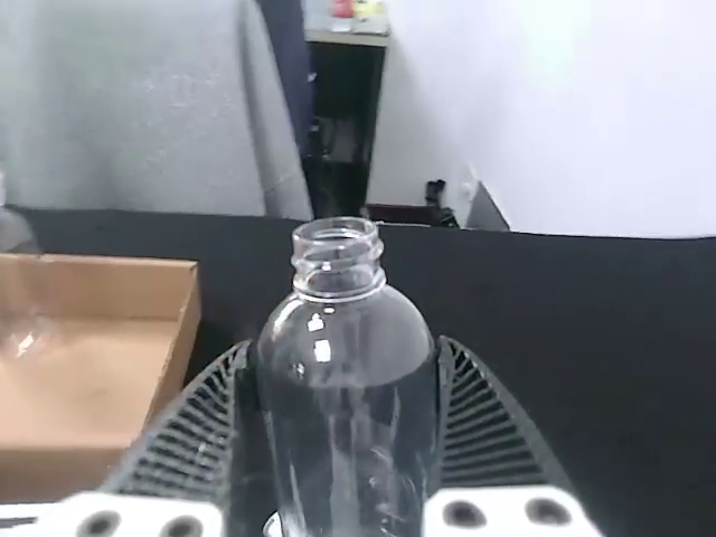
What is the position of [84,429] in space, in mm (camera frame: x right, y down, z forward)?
(-156, 97, 296)

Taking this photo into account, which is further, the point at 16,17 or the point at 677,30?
the point at 677,30

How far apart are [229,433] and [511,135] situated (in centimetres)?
101.1

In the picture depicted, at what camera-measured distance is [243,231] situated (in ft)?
1.541

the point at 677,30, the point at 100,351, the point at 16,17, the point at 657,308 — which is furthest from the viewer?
the point at 677,30

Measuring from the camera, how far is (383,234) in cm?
47.5

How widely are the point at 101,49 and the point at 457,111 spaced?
968 millimetres

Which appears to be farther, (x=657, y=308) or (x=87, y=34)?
(x=87, y=34)

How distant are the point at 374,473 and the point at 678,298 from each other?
0.407 m

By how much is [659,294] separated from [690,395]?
0.110 m

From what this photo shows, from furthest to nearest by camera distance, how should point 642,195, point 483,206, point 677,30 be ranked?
1. point 483,206
2. point 642,195
3. point 677,30

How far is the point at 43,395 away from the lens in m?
0.313

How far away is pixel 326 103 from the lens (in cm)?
141.5

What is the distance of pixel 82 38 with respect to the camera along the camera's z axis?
0.479 metres

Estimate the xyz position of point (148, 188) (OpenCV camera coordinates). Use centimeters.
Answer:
(-21.8, -7.8, 54.0)

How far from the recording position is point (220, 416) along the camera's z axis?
10.2 cm

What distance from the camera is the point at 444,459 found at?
0.089 m

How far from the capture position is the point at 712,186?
552mm

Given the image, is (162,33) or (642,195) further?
(642,195)

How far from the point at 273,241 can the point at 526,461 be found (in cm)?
38.9

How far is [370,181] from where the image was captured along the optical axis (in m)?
1.466

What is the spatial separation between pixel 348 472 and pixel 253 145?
473 millimetres

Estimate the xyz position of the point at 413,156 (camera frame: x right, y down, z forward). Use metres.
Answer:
(0.170, -0.297, 1.416)
